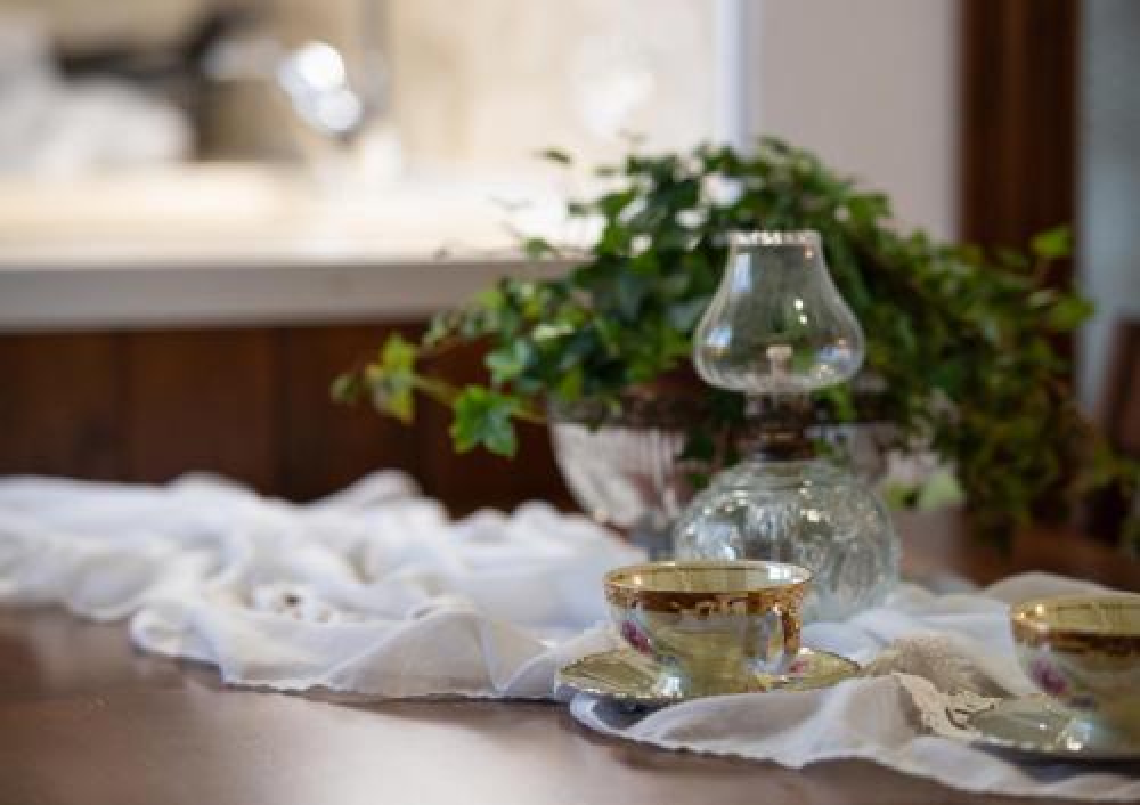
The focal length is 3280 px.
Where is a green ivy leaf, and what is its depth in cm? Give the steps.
Location: (395, 379)
Opposite edges: (393, 416), (395, 334)
Size in the image = √((395 − 393)² + (416 − 334)²) = 82 px
Real size ≈ 5.1 cm
Distance from the camera = focal length × real size / size in the image = 3280 × 5.1 / 82 = 204.0 cm
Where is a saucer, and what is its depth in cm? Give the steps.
Location: (657, 689)
Opposite edges: (559, 680), (858, 671)
Size in the image = √((858 − 559)² + (680 − 671)²) = 299 px
Real size ≈ 14.4 cm
Distance from the camera = focal length × real size / size in the image = 3280 × 14.4 / 299 = 158.0 cm
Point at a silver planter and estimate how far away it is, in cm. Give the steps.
Location: (655, 466)
Opposite edges: (559, 470), (883, 452)
Size in the image = √((883 − 559)² + (470 − 452)²) = 324 px
Real size ≈ 19.3 cm
Distance from the camera = focal length × real size / size in the image = 3280 × 19.3 / 324 = 195.4 cm
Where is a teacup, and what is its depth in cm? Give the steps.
Location: (710, 621)
Opposite edges: (612, 614), (799, 625)
Size in the image = √((799 − 612)² + (625 − 614)²) = 187 px
Real size ≈ 8.8 cm
Distance from the camera = focal length × real size / size in the image = 3280 × 8.8 / 187 = 154.4 cm
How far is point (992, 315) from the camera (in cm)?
198.5
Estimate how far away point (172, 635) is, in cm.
182.2
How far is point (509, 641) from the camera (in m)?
1.657
